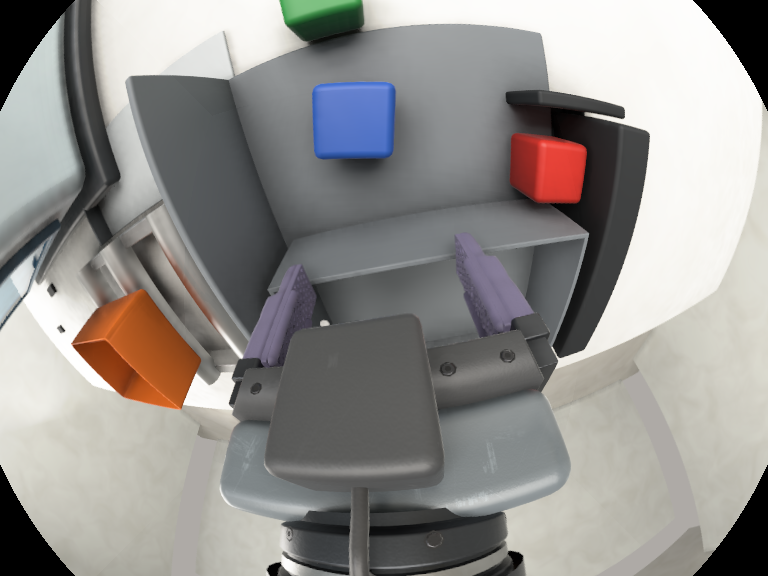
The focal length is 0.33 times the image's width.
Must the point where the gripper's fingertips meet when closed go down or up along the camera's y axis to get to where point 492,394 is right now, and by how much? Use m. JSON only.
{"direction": "down", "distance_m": 0.040}

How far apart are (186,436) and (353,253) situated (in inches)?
166.49

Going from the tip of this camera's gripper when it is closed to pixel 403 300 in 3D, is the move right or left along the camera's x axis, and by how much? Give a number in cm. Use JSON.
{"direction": "right", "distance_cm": 2.3}

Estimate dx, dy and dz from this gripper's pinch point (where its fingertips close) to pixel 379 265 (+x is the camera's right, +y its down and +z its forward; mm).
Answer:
(-1, -1, 2)

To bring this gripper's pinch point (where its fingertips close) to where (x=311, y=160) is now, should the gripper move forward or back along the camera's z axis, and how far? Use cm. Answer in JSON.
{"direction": "forward", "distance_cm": 3.2}

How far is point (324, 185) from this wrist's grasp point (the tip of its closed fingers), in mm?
102

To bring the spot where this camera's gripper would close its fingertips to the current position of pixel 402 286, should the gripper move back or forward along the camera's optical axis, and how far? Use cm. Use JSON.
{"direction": "forward", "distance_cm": 10.1}

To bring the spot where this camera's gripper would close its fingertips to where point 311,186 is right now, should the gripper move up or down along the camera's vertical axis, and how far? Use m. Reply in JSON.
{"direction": "up", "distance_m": 0.075}

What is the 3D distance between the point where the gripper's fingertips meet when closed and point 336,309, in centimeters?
13.2

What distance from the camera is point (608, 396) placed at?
251.1 centimetres

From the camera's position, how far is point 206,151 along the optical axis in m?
0.122

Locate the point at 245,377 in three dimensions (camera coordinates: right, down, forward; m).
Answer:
(-0.048, 0.031, 0.076)

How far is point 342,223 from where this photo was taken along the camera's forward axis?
0.748 ft

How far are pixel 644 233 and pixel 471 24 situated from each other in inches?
14.84

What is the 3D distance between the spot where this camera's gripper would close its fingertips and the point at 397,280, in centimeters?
9.7

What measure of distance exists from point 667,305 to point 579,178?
24.28 inches

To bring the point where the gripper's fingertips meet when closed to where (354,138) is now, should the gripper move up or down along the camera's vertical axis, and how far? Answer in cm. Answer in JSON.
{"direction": "up", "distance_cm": 7.9}

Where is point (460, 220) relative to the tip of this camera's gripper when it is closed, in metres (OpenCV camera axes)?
(0.062, -0.040, 0.030)

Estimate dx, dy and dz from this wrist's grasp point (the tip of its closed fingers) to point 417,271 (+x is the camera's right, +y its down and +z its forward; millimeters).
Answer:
(35, -3, 90)

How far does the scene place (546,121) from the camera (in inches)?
6.46
